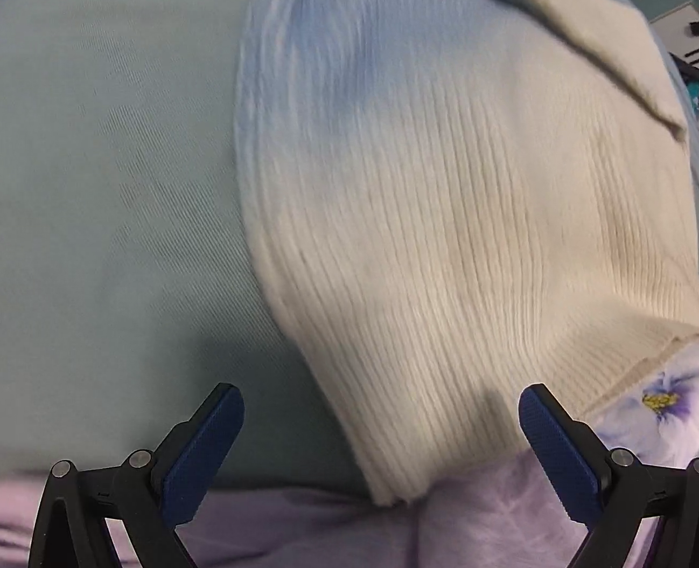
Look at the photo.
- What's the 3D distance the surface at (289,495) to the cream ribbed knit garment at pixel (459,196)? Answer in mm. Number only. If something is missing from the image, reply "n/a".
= 152
